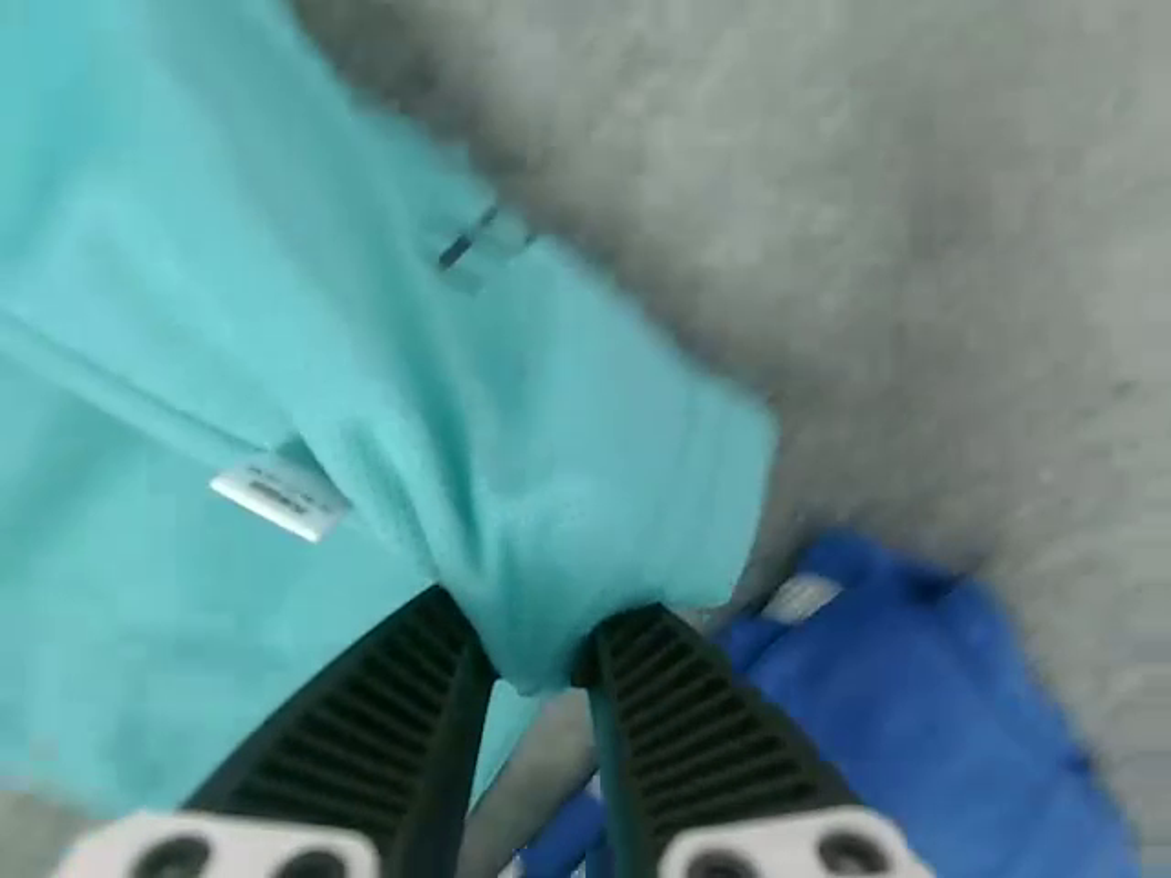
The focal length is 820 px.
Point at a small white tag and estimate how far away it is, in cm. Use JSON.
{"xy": [807, 593], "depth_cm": 21.1}
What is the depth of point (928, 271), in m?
0.222
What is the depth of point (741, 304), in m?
0.211
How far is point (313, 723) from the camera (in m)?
0.090
